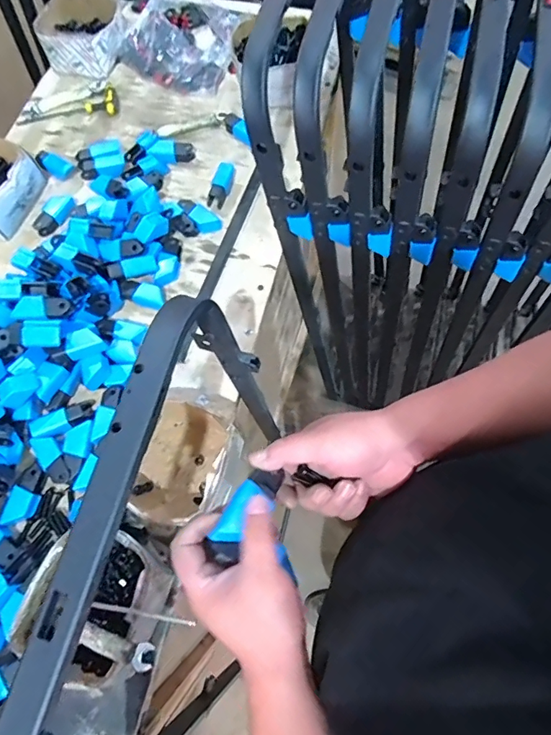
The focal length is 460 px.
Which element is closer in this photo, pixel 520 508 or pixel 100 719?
pixel 520 508

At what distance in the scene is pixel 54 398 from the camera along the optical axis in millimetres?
696

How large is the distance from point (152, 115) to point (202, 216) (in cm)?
32.5

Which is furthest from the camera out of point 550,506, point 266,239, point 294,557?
point 294,557

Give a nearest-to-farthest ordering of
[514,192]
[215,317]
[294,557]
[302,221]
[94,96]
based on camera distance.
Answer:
[215,317] → [514,192] → [302,221] → [94,96] → [294,557]

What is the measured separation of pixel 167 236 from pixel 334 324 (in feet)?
1.290

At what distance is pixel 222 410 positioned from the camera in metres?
0.699

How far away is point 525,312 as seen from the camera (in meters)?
1.549

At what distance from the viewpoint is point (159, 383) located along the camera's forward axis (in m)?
0.377

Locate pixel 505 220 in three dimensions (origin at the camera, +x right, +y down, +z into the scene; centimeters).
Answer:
(29.6, -19.0, 59.7)

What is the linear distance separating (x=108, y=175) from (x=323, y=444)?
726mm

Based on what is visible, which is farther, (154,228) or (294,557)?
(294,557)

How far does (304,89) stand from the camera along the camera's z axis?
1.810 feet

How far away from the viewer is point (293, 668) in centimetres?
33.9

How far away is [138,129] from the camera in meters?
0.944

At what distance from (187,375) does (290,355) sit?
692mm

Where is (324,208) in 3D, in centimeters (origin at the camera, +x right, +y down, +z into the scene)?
(7.1, -23.0, 67.0)

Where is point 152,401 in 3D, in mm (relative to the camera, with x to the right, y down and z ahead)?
(-98, 27, 371)

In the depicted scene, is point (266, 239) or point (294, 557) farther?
point (294, 557)

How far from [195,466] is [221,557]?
0.922 ft

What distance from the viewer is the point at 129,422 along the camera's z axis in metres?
0.366

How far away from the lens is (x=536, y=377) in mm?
354

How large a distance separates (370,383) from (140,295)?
2.315ft
